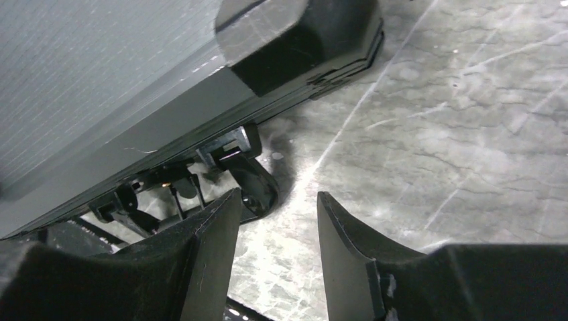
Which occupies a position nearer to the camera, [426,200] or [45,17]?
[45,17]

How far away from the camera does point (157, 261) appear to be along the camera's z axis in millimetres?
57

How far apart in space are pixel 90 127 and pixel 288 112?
0.114 metres

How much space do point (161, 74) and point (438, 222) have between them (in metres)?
0.169

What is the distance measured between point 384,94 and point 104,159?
0.502ft

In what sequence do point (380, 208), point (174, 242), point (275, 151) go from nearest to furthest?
point (174, 242) → point (380, 208) → point (275, 151)

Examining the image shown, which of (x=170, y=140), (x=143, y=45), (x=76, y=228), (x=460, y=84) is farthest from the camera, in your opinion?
(x=76, y=228)

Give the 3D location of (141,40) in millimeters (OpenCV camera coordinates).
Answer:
(-52, -44, 106)

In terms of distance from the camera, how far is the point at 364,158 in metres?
0.184

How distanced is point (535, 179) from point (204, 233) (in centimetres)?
17.0

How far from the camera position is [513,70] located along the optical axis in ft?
0.480

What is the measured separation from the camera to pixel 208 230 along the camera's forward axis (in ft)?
0.297

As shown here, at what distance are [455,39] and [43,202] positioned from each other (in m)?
0.243

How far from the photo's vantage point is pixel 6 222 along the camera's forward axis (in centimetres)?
18.2

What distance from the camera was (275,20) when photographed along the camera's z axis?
0.086 m

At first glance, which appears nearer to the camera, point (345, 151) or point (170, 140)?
point (170, 140)

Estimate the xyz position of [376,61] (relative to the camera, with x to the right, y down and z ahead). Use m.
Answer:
(0.055, -0.059, 0.171)

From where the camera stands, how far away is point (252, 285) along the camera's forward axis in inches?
9.38

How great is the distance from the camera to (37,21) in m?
0.126

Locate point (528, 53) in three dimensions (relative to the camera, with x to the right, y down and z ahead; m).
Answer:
(0.123, -0.054, 0.143)

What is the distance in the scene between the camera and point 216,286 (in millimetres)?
98

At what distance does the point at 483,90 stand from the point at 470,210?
6.8cm

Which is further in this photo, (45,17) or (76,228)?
(76,228)
